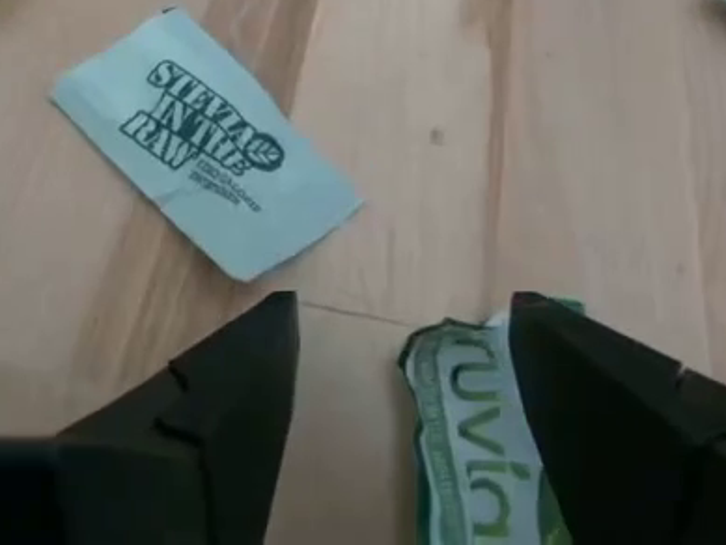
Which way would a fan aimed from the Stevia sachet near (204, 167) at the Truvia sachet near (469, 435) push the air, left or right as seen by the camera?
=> right
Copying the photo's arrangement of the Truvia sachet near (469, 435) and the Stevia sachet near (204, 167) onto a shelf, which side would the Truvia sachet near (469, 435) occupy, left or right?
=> right
